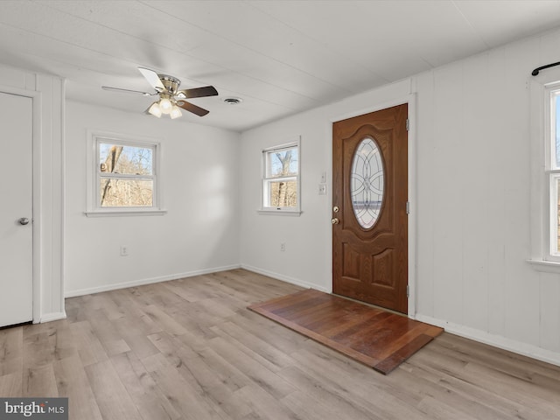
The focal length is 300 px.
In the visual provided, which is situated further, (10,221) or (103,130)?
(103,130)

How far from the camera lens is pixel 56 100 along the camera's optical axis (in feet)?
9.86

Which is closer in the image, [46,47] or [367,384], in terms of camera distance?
[367,384]

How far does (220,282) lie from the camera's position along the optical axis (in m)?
4.39

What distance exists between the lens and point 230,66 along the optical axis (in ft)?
9.14

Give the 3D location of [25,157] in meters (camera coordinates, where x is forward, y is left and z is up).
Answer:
(2.87, 2.41, 0.49)

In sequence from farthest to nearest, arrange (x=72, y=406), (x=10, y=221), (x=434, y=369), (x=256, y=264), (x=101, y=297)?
(x=256, y=264), (x=101, y=297), (x=10, y=221), (x=434, y=369), (x=72, y=406)

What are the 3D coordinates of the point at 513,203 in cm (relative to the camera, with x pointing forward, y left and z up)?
(236, -182, 5)

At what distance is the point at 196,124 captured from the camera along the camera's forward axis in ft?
15.6

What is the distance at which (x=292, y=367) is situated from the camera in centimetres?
215

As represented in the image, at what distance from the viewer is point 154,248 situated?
173 inches

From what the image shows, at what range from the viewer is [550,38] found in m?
2.19

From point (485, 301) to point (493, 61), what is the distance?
197cm

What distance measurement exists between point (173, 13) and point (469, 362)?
318cm

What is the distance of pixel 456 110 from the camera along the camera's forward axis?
2.68 metres

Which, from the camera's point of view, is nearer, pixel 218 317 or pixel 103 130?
pixel 218 317

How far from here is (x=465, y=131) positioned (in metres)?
2.62

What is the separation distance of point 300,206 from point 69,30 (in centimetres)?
300

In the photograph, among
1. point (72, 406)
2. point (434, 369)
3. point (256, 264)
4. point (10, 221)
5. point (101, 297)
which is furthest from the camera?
point (256, 264)

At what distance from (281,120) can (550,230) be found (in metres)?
3.37

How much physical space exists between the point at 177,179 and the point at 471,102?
379 cm

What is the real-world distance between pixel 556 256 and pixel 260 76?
9.43 feet

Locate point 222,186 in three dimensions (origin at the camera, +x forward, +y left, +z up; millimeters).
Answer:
(5125, 972, 393)
